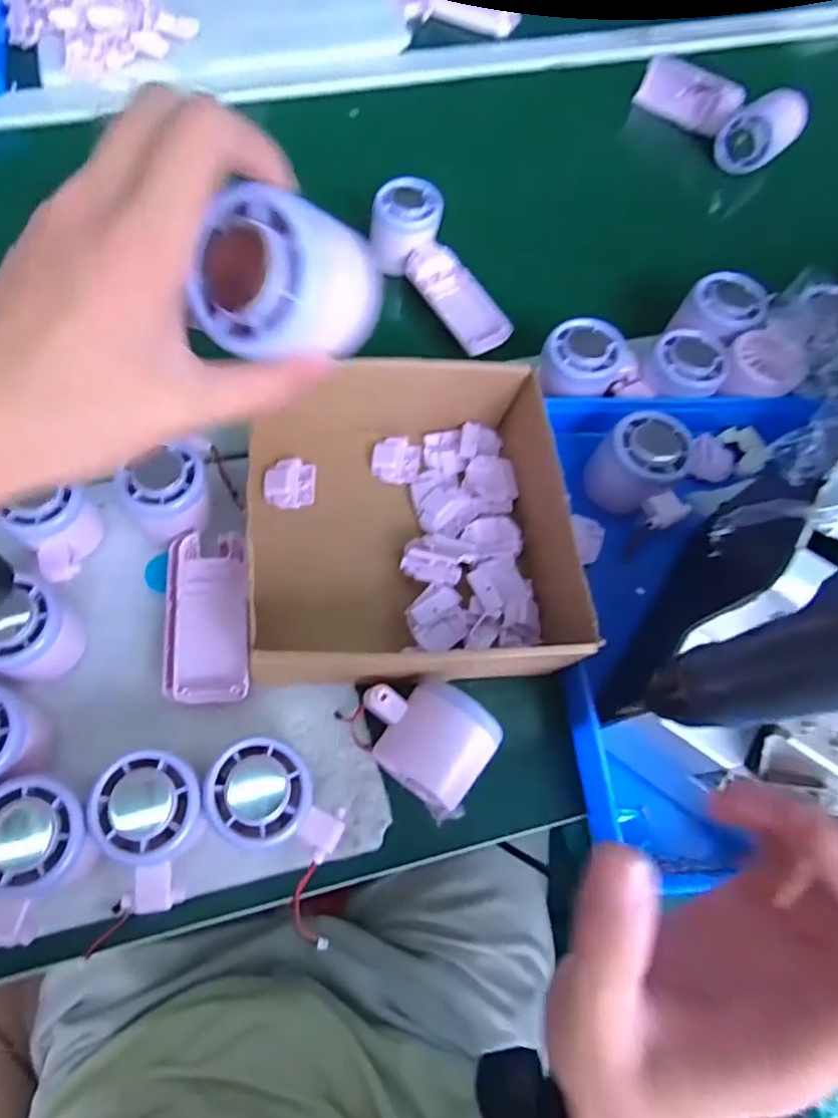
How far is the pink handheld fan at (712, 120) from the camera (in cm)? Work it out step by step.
Edges: (633, 96), (796, 141)
Real size: about 17.7 cm
Size in pixels = sqrt((796 - 633)^2 + (141 - 96)^2) = 169 px
Focal length: about 600 px
Distance from the camera = focal length * real size / size in pixels = 600 * 17.7 / 169 = 62.8 cm
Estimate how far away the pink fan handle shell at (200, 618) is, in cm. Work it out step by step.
Edges: (197, 531), (196, 705)
Real size: about 10.8 cm
Size in pixels = sqrt((197 - 196)^2 + (705 - 531)^2) = 174 px
Distance from the camera = focal length * real size / size in pixels = 600 * 10.8 / 174 = 37.2 cm
